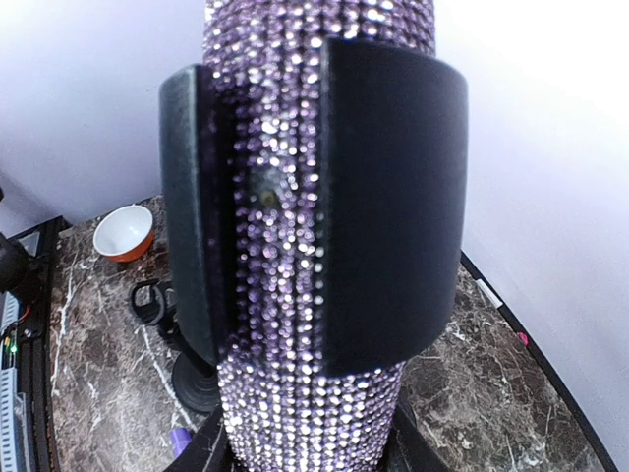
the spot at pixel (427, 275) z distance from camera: 2.0 inches
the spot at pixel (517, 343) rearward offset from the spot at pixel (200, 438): 14.2 inches
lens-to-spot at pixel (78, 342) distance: 17.4 inches
